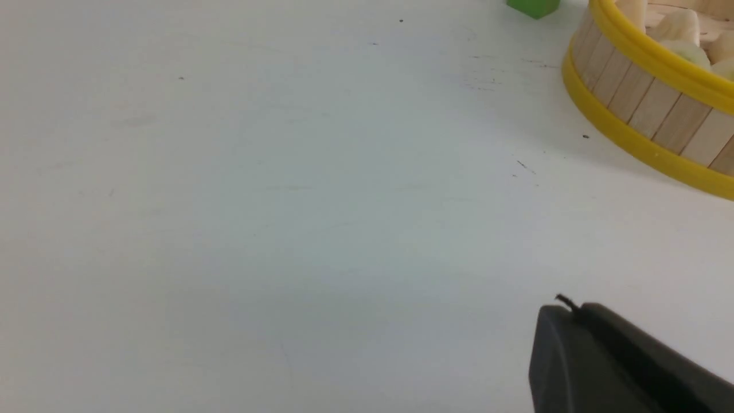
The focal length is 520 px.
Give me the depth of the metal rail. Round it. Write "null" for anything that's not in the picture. null
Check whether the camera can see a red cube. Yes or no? No
Measured from the camera, is the steamer farther than the surface at (686,16)? Yes or no? Write "null" for anything that's not in the picture. No
